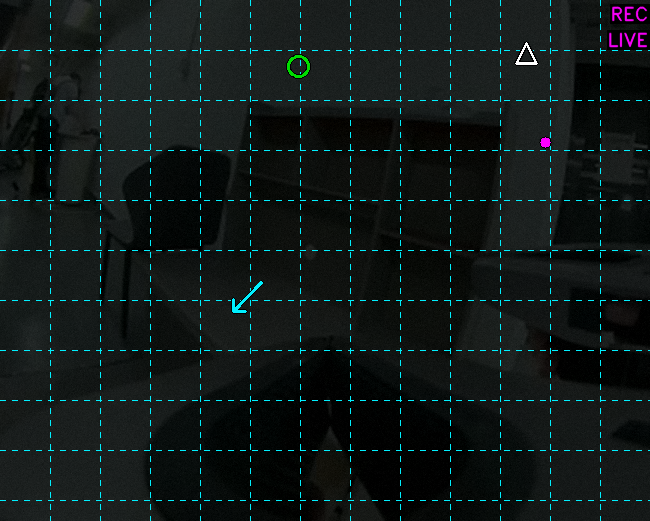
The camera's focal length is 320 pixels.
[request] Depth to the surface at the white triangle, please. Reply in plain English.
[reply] It's 58.0 centimeters away.
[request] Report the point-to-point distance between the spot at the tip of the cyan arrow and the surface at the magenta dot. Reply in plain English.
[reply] 84.7 centimeters
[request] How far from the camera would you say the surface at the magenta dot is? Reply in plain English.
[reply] 60.0 centimeters from the camera.
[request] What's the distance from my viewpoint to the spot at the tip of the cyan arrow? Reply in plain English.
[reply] Somewhere near 80.8 centimeters.
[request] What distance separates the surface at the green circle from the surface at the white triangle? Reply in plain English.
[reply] approx 79.5 centimeters
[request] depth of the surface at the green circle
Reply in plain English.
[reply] Around 104.4 centimeters.
